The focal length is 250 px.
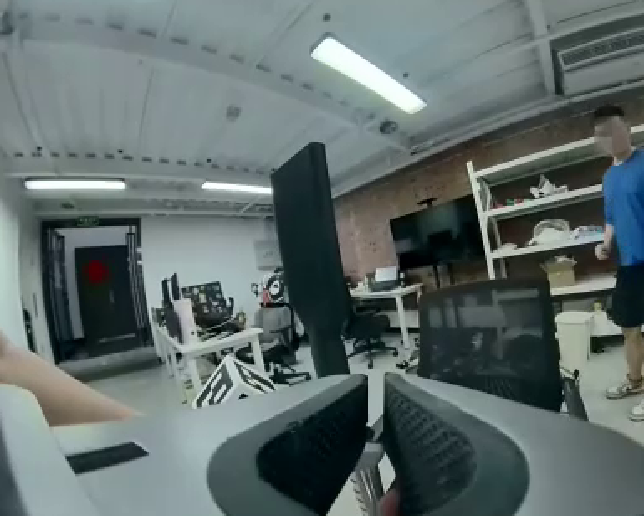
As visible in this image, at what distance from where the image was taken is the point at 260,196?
206.78 inches

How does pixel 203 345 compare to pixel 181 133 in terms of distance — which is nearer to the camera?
pixel 203 345

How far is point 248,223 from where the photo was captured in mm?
6069

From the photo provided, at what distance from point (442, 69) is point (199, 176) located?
140.47 inches

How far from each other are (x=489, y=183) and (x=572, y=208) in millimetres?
1061

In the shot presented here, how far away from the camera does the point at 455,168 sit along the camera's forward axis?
3.097m

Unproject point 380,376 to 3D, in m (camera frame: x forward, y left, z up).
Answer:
(2.483, -0.580, -1.250)

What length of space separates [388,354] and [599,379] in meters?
2.298

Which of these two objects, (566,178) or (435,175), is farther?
(435,175)

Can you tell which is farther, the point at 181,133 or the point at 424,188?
the point at 424,188

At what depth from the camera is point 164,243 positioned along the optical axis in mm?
4983

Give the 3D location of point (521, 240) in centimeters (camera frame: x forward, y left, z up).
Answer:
(245.0, -236.9, 20.8)

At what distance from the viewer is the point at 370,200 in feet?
14.225

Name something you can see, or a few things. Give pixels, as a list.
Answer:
- nozzle [310,255]

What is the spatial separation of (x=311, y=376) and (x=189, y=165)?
3.424 metres

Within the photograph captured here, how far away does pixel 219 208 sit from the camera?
547.4cm

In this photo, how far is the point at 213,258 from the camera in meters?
5.493

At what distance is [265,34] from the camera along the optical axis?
1.646 metres
